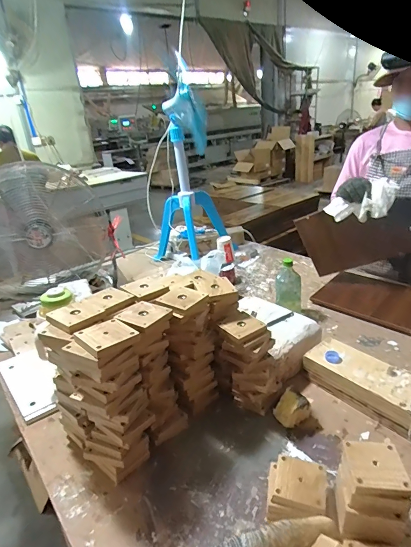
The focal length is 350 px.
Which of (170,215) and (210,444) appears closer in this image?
(210,444)

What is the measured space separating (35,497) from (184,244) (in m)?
1.259

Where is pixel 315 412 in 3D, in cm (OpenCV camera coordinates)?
(25.3, 32.0, 79.9)

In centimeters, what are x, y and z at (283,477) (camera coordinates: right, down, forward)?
(13.2, 34.8, 59.0)

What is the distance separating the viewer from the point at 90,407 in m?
0.595

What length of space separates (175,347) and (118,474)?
0.847 ft

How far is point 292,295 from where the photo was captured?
1110 mm

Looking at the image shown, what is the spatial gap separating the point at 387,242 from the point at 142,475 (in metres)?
0.965

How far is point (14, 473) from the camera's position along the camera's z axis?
1563 mm

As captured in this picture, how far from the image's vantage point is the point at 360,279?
1.270 metres

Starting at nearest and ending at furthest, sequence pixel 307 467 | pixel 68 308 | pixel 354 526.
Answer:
1. pixel 354 526
2. pixel 307 467
3. pixel 68 308

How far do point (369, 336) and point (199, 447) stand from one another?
0.598 metres

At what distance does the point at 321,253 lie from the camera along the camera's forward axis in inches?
48.05

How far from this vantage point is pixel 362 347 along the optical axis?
0.979 m

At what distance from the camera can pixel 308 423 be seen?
0.757 m

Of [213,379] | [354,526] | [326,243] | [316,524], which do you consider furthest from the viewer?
[326,243]

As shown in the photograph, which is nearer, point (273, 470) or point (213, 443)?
point (273, 470)

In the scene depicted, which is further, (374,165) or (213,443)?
(374,165)

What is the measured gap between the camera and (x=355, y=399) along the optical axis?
30.87 inches

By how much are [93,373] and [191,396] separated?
29.5 cm

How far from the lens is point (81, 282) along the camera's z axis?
1.257 m

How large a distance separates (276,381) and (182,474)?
28.0 cm

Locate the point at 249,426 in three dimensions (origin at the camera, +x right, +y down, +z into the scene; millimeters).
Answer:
(98, 344, 776)
